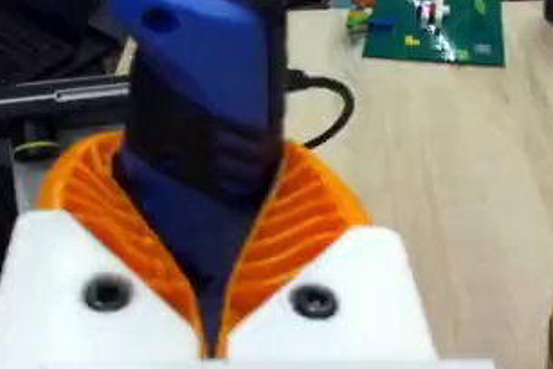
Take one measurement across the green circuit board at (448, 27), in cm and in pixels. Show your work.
Actual size ≈ 16.5 cm
Endpoints: (368, 22), (501, 31)
Apparent size = √((501 - 368)² + (31 - 22)²) = 133 px
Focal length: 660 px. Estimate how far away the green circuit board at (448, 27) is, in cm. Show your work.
Distance = focal length × actual size / apparent size = 660 × 16.5 / 133 = 81.9 cm
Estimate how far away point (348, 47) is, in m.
0.827
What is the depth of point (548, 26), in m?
0.811
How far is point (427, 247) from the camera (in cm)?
58.0
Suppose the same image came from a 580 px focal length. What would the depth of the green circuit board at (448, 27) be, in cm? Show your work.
Distance = focal length × actual size / apparent size = 580 × 16.5 / 133 = 72.0 cm
